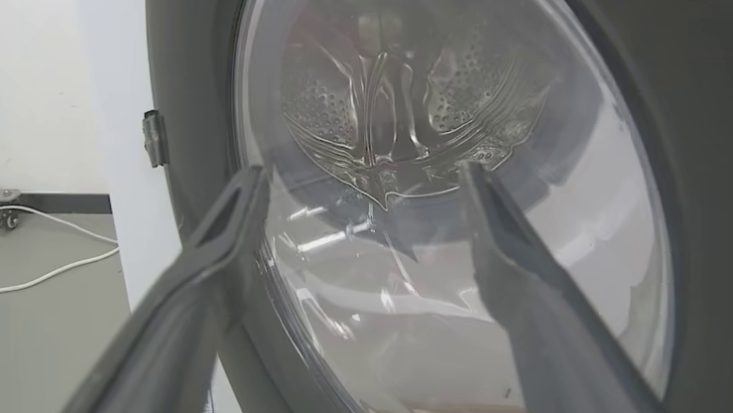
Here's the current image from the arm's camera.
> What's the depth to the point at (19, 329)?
84.3 cm
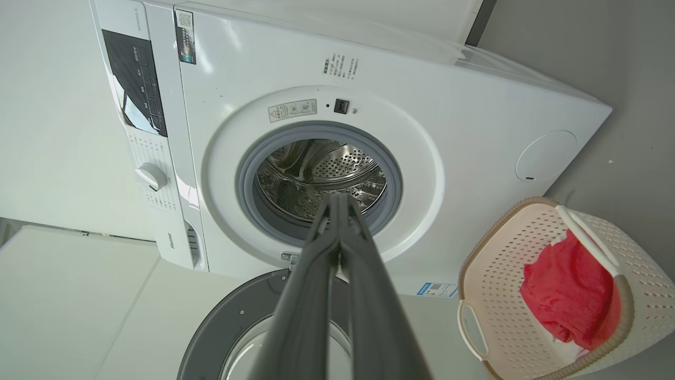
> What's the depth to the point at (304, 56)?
36.5 cm
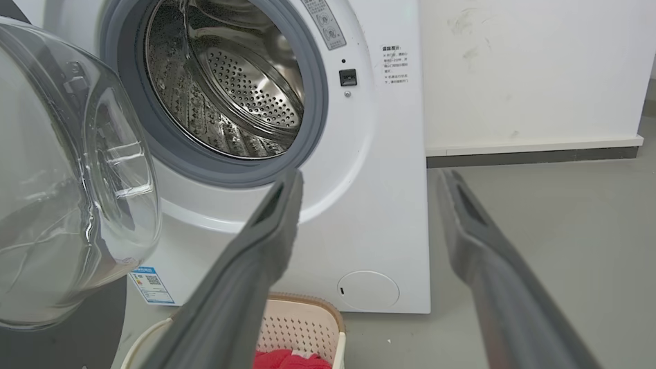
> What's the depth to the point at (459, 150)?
106.6 cm
